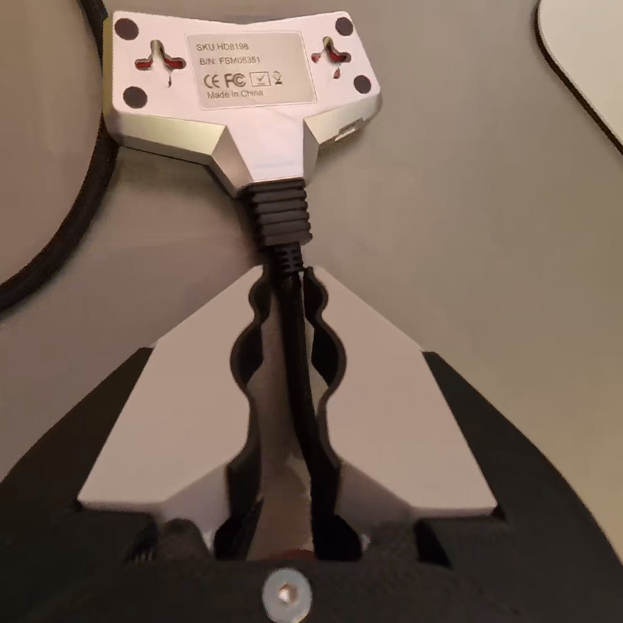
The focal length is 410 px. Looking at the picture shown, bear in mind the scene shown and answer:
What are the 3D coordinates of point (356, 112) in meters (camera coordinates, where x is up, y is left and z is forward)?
(0.074, -0.016, 0.156)

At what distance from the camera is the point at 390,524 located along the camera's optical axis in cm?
6.6

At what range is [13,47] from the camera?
5.70 inches

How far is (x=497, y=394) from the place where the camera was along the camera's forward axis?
0.168m

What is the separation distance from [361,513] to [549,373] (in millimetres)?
136

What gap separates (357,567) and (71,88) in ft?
0.580

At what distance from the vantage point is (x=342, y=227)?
0.164m

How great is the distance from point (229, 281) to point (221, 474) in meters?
0.093

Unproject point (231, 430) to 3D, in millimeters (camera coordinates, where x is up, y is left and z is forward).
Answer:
(-22, 15, 74)

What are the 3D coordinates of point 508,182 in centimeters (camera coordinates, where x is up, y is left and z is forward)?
(5.5, -8.4, 18.5)

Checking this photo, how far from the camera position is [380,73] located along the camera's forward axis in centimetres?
17.9

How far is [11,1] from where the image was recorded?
0.147 meters

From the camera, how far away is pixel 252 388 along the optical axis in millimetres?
147

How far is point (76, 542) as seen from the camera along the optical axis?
56mm

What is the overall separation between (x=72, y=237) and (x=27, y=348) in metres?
0.040

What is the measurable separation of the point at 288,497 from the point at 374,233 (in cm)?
10.4

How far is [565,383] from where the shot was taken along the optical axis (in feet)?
0.577
